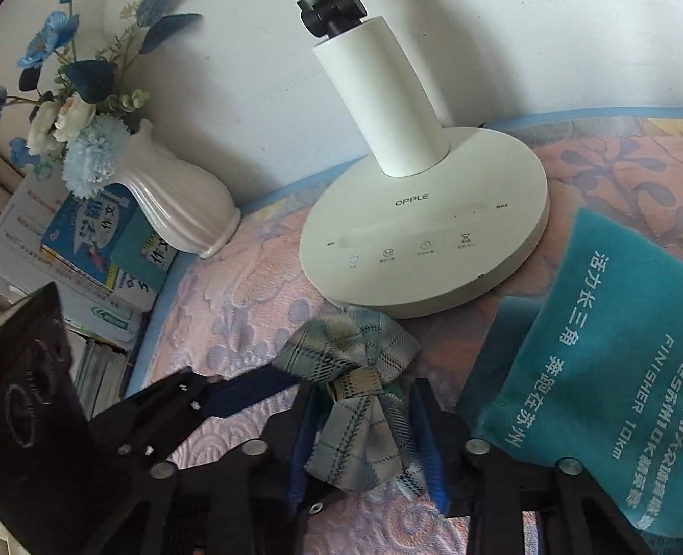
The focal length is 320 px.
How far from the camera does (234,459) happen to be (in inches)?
2.70

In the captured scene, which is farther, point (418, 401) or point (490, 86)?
point (490, 86)

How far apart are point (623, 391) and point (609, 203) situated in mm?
105

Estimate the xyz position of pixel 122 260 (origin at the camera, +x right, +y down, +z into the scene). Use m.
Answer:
(-0.319, -0.032, 0.377)

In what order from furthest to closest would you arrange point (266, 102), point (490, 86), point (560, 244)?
point (266, 102) > point (490, 86) > point (560, 244)

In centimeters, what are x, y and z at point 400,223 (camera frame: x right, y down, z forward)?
(3.2, -2.9, 16.6)

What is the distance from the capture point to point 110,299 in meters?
0.371

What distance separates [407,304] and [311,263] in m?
0.074

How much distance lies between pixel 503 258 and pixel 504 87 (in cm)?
16.3

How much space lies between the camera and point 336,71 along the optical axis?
147 millimetres

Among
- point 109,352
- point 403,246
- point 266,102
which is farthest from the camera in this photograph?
point 109,352

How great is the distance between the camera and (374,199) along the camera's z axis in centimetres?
19.3

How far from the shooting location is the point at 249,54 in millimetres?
207

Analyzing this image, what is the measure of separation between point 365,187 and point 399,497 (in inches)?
7.17

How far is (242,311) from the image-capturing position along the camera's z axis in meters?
0.225

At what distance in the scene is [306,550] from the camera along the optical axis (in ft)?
0.354

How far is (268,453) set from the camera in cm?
7.2

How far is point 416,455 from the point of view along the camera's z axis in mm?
90

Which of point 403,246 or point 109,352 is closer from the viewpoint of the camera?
point 403,246

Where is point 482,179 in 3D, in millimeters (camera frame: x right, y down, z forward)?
(75, -55, 153)

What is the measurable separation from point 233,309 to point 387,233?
0.133 metres

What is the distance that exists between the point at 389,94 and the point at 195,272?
0.280 meters

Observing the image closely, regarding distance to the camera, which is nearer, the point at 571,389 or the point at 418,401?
the point at 571,389
